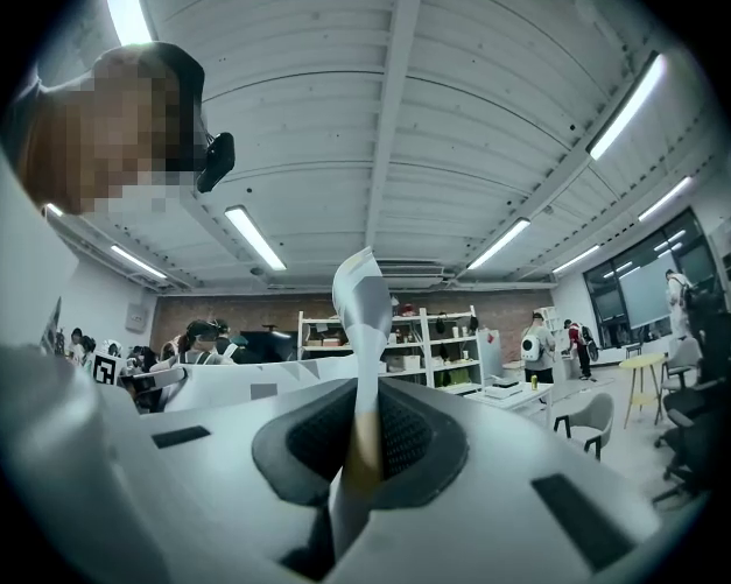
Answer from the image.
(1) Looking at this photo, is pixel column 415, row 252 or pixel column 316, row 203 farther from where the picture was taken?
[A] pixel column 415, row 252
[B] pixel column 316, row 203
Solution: [A] pixel column 415, row 252
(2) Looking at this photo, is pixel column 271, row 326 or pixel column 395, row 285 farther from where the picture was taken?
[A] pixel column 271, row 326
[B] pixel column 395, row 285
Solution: [B] pixel column 395, row 285
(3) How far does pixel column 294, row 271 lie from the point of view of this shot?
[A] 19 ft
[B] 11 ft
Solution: [B] 11 ft
